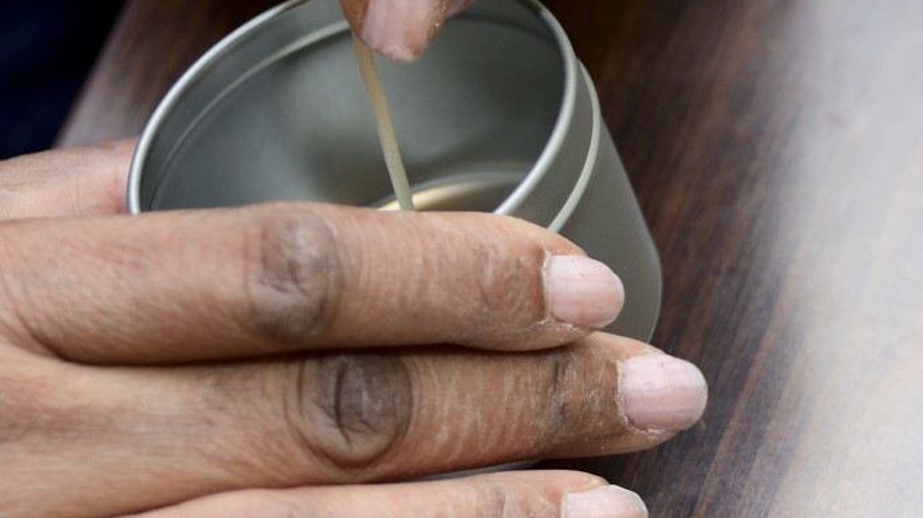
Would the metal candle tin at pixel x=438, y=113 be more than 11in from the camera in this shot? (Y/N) Y
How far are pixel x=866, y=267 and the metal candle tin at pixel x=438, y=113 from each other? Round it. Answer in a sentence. Going straight from pixel x=866, y=267 to the metal candle tin at pixel x=438, y=113 covers 3in.
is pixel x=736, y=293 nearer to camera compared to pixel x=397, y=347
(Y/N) N
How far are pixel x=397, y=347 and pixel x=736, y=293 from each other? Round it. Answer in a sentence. Pixel x=397, y=347 and pixel x=736, y=293 sit about 3in from each other.
